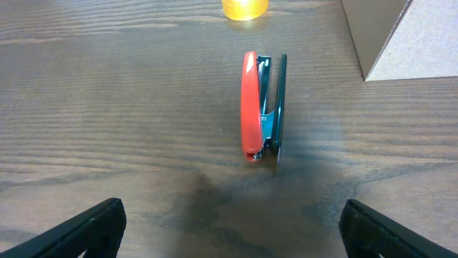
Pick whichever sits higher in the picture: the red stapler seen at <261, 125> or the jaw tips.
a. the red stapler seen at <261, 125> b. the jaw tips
a.
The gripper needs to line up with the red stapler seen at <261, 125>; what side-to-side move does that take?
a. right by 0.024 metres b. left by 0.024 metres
a.
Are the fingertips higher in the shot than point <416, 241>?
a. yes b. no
a.
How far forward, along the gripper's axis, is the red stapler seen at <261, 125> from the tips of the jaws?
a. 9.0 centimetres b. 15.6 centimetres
a.
